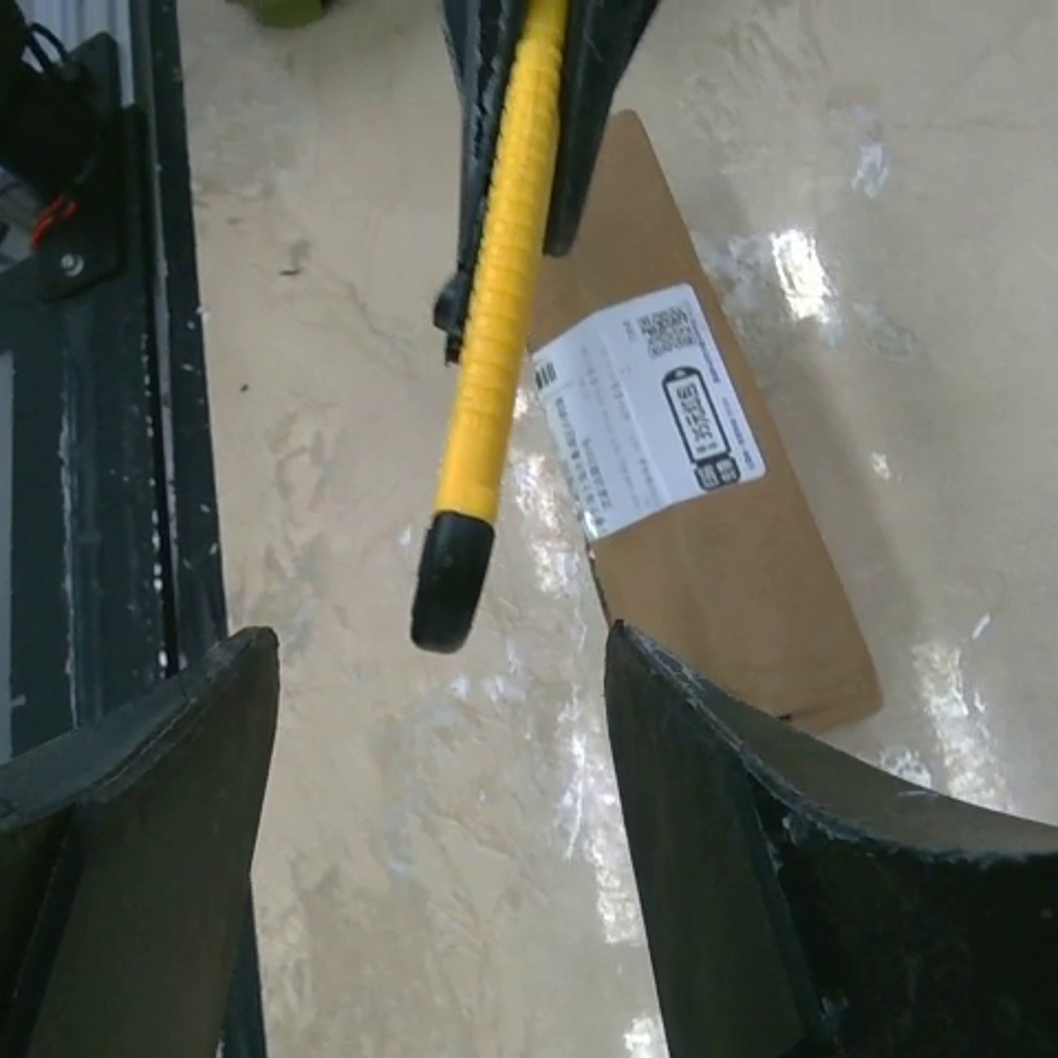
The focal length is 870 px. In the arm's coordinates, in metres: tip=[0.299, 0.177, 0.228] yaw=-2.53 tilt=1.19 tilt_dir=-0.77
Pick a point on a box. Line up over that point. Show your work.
Box: pixel (708, 552)
Going straight down, the gripper lands at: (436, 646)
Error right in the picture ≈ 0.029 m
Error up in the picture ≈ 0.047 m
Picture right, in the arm's axes = (cos(yaw), sin(yaw)) = (cos(-2.53), sin(-2.53)) = (-0.819, -0.574)
Picture up, in the arm's axes = (-sin(yaw), cos(yaw)) = (0.574, -0.819)
Move = error right · picture right + error up · picture up = 0.029 · (-0.819, -0.574) + 0.047 · (0.574, -0.819) = (0.003, -0.055) m
Goal = tip + move = (0.299, 0.177) + (0.003, -0.055) = (0.302, 0.122) m
Distance to move = √(0.003² + (-0.055)²) = 0.055 m
Lined up already (within 0.02 m)? 0.055 ≥ 0.02, so no
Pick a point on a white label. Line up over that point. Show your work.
White label: pixel (651, 428)
Going straight down, the gripper lands at: (436, 646)
Error right in the picture ≈ 0.014 m
Error up in the picture ≈ 0.090 m
Picture right, in the arm's axes = (cos(yaw), sin(yaw)) = (cos(-2.53), sin(-2.53)) = (-0.819, -0.574)
Picture up, in the arm's axes = (-sin(yaw), cos(yaw)) = (0.574, -0.819)
Move = error right · picture right + error up · picture up = 0.014 · (-0.819, -0.574) + 0.090 · (0.574, -0.819) = (0.040, -0.082) m
Goal = tip + move = (0.299, 0.177) + (0.040, -0.082) = (0.339, 0.095) m
Distance to move = √(0.040² + (-0.082)²) = 0.091 m
Lined up already (within 0.02 m)? 0.091 ≥ 0.02, so no
